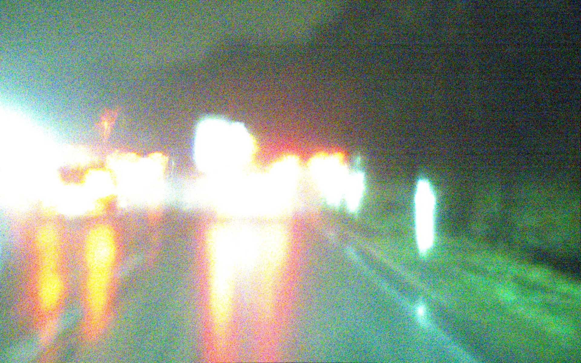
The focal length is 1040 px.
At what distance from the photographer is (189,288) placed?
12269 millimetres

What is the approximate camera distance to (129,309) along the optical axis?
10410mm

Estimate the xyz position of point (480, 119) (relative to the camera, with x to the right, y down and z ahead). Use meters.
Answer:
(6.32, -1.91, 34.06)

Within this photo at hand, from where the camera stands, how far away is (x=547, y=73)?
161ft

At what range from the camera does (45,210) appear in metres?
22.9

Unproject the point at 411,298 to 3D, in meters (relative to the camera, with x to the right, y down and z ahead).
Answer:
(1.39, 1.36, 11.72)

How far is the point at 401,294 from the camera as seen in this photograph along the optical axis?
40.3 feet

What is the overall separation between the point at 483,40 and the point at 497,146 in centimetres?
414

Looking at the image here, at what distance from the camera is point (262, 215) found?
2365cm

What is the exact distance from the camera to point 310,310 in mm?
10765

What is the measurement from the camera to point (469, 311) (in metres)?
10.4

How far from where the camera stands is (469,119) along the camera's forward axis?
34230 mm

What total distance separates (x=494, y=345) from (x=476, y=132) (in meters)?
24.4

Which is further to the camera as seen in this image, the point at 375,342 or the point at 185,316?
the point at 185,316

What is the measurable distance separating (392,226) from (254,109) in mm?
53027

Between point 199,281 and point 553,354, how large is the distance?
235 inches

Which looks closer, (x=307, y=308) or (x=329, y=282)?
(x=307, y=308)

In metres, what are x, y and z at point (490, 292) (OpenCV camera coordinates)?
(2.23, 1.27, 11.48)

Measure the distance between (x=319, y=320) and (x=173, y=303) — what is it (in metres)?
1.76

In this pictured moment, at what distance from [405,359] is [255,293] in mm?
15777

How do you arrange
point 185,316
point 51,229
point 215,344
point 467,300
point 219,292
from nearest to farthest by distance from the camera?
point 215,344 < point 185,316 < point 467,300 < point 219,292 < point 51,229

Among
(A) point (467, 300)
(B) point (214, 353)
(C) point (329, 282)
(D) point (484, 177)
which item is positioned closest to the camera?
(B) point (214, 353)

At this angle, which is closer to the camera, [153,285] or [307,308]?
[307,308]
